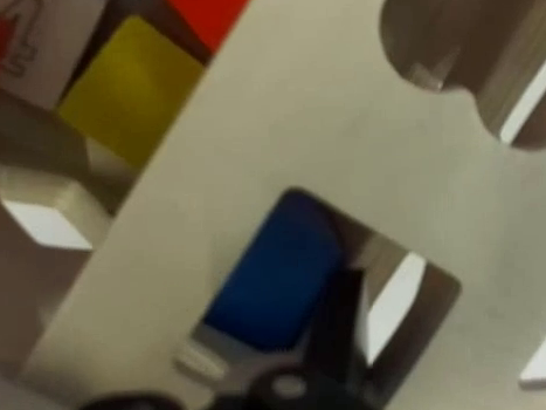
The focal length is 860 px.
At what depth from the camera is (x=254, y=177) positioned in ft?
0.44

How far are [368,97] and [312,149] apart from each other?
0.01m

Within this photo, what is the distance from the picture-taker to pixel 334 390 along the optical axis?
0.377ft

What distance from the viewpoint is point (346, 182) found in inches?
5.36

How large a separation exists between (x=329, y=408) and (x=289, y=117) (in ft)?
0.15

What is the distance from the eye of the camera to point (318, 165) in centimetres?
13.5

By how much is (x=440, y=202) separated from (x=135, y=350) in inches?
2.10

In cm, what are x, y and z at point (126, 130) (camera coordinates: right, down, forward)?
(-3.5, -1.8, 22.3)

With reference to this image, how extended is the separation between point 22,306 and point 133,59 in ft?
0.28

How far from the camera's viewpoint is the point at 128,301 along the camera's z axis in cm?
13.7

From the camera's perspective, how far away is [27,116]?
0.761 ft

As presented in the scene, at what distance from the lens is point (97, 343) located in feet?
0.45

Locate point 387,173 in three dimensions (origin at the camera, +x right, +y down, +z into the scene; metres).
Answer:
(0.018, -0.005, 0.137)

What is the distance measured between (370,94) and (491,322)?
4.6 cm

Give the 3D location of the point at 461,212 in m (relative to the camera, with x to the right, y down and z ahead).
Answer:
(0.031, 0.001, 0.141)

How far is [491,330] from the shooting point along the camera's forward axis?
14.7 cm

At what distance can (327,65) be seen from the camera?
0.13 metres

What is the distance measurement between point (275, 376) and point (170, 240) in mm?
29
